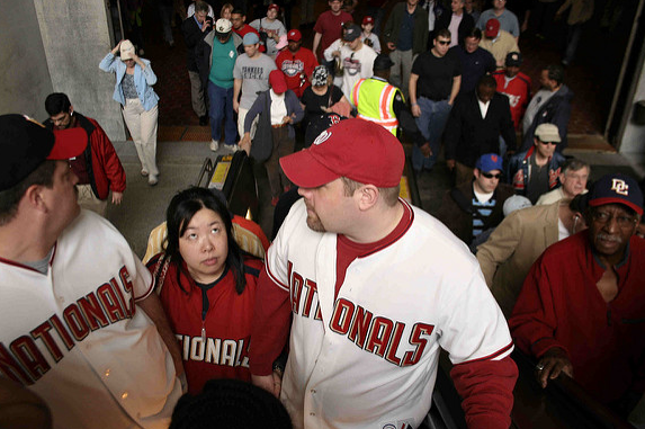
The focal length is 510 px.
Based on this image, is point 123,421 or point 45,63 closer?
point 123,421

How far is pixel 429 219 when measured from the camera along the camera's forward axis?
6.89ft

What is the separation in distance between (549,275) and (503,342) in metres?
1.37

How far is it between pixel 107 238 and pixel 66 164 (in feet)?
1.25

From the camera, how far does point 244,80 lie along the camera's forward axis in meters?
7.64

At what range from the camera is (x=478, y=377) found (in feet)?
6.23

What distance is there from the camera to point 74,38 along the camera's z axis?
8.22m

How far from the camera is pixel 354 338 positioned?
82.5 inches

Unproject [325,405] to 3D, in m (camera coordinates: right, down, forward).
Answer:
(0.01, 0.84, 2.23)

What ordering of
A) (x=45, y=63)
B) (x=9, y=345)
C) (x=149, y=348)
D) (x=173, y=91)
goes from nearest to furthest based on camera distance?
(x=9, y=345) < (x=149, y=348) < (x=45, y=63) < (x=173, y=91)

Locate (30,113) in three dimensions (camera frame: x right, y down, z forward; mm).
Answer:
(-4554, -1583, 7969)

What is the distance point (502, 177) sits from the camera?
19.9 ft

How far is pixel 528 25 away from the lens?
50.1 ft

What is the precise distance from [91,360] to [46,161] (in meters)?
0.85

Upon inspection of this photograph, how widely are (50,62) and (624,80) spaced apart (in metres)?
9.63

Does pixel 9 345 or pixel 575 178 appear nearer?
pixel 9 345

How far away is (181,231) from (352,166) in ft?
4.27

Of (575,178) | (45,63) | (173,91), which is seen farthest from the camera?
(173,91)

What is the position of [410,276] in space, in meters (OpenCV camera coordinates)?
(0.34, 0.24, 1.95)

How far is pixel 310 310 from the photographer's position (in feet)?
7.21

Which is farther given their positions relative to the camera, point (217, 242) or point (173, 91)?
point (173, 91)

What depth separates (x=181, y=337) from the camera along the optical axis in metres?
2.83

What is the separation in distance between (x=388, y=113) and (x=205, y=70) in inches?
153
